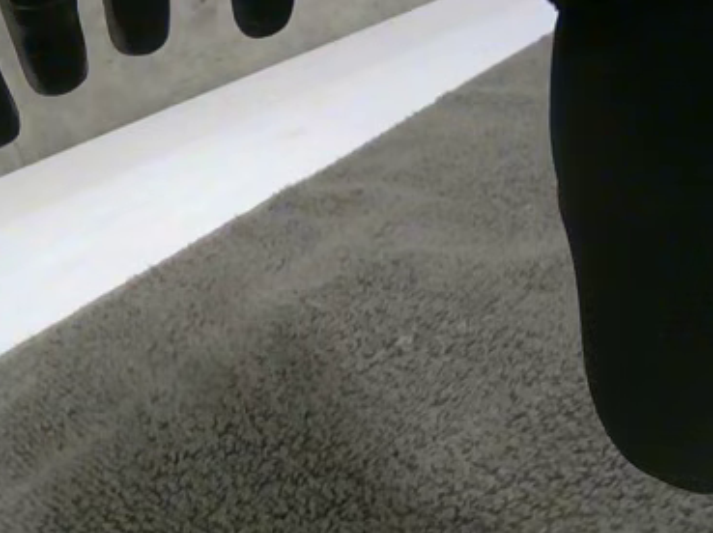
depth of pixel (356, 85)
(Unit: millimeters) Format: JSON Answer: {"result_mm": 644}
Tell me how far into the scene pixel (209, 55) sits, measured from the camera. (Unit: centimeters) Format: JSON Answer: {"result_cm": 71}
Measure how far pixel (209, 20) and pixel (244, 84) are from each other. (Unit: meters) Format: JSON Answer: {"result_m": 0.07}
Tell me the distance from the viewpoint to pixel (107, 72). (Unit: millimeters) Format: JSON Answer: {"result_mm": 661}
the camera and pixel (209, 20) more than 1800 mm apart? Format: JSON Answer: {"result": false}
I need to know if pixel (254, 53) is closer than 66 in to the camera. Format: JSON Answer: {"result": true}
